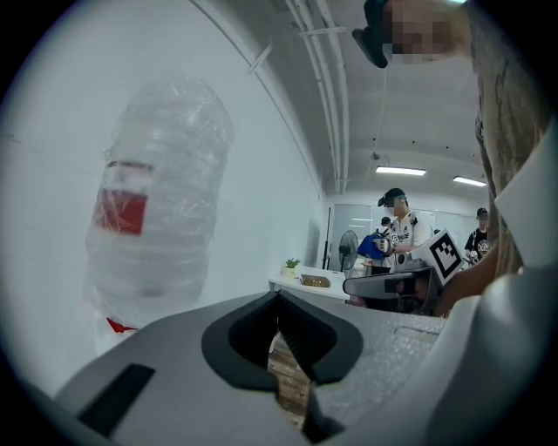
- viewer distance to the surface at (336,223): 3.73 metres
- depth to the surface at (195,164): 0.19 metres
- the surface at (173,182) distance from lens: 0.16 metres
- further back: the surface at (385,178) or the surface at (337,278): the surface at (385,178)
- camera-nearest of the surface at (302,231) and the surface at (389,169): the surface at (302,231)
